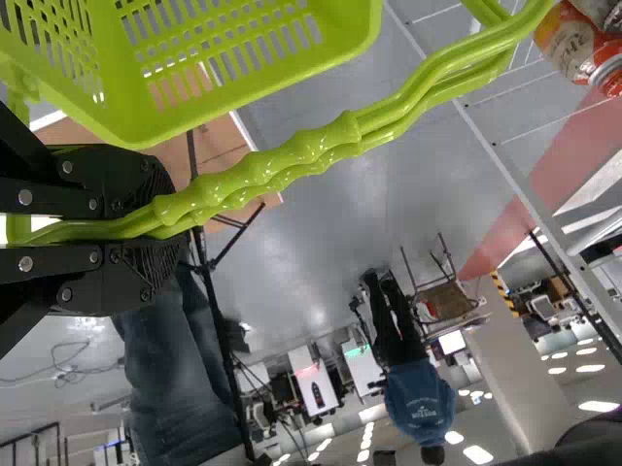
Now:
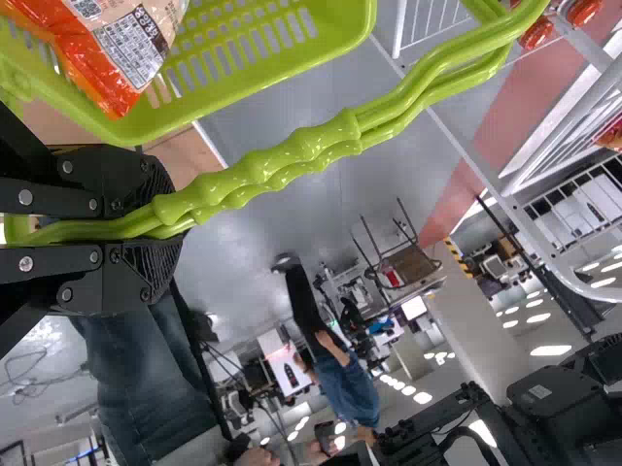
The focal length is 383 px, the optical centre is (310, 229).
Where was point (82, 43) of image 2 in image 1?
moved
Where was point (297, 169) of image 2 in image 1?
moved
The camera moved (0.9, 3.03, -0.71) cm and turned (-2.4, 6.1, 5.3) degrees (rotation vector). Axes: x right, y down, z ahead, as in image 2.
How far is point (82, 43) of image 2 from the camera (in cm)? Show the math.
Same point in image 1: it moved, so can't triangulate
Depth by eye: about 23.5 cm
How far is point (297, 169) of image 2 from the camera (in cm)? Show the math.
Same point in image 1: it moved, so can't triangulate
Depth by eye: about 17.1 cm
